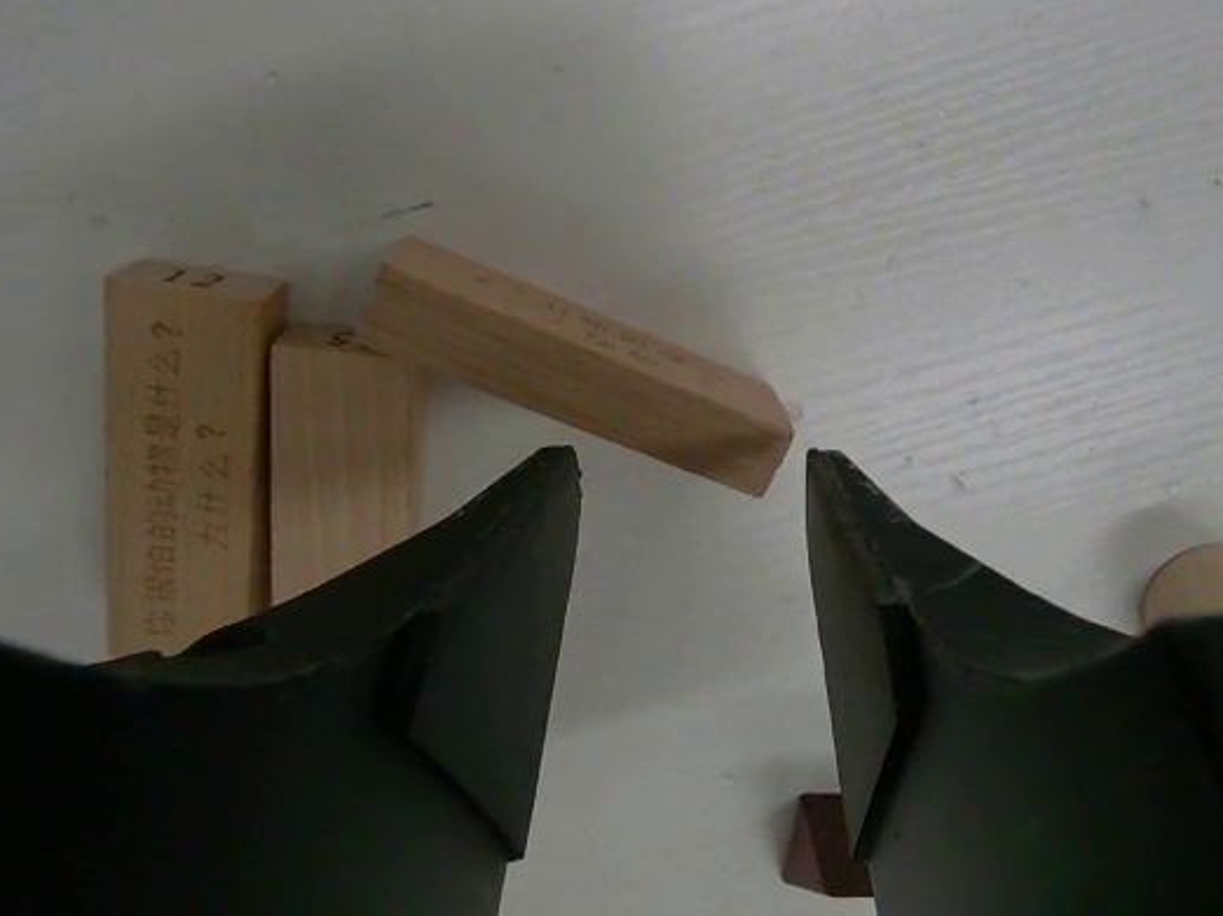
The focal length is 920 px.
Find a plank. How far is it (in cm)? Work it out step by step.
Position in the image: (190, 331)
Opposite edges: (108, 458), (265, 458)
Span in the image = 265 - 108 = 157 px
True span: about 2.6 cm
Depth = focal length * true span / span in the image = 920 * 2.6 / 157 = 15.2 cm
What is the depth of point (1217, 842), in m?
0.032
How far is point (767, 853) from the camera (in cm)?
22.6
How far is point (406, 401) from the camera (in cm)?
16.2
